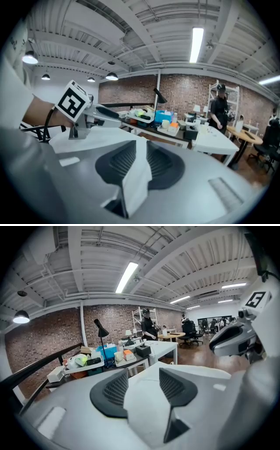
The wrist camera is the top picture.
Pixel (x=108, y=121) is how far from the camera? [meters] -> 0.17
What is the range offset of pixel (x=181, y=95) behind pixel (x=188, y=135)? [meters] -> 1.83
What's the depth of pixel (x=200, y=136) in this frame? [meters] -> 0.58
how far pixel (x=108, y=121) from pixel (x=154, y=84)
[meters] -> 3.11
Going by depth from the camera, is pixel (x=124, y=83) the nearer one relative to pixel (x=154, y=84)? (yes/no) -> No
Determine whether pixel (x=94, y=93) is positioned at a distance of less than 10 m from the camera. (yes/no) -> Yes
